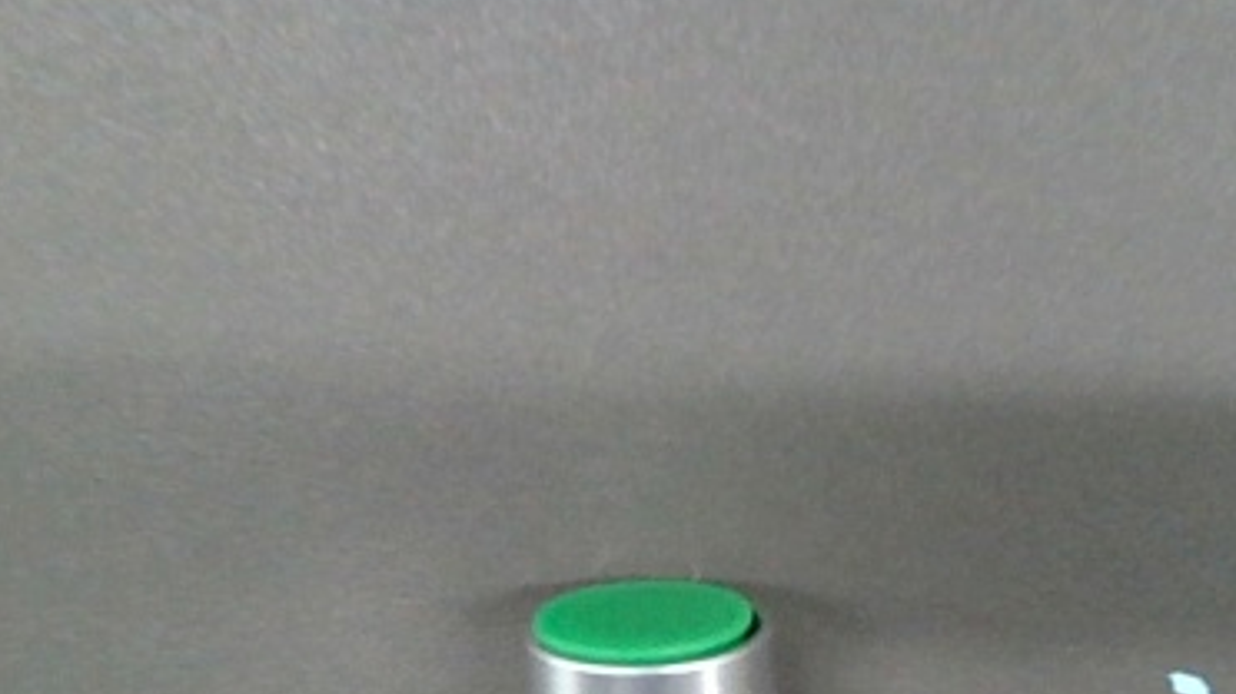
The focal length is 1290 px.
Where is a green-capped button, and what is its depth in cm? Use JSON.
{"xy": [609, 622], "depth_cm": 14.0}
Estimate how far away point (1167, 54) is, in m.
0.140
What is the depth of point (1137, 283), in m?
0.146
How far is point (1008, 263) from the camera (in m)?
0.146
